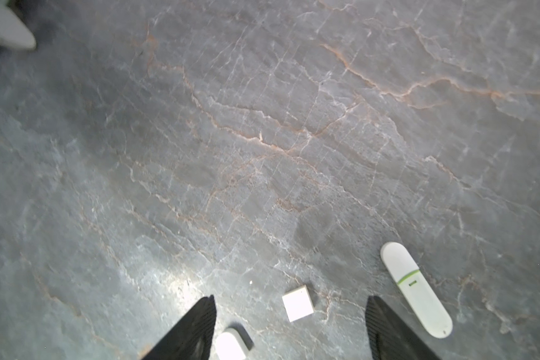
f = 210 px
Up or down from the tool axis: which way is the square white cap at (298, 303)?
down
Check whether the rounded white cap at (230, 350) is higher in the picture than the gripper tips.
no
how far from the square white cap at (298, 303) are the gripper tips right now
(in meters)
0.055 m
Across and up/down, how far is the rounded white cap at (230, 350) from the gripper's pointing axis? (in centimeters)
left by 4.2 cm and down by 7.1 cm
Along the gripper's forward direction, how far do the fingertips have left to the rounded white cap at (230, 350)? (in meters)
0.019 m
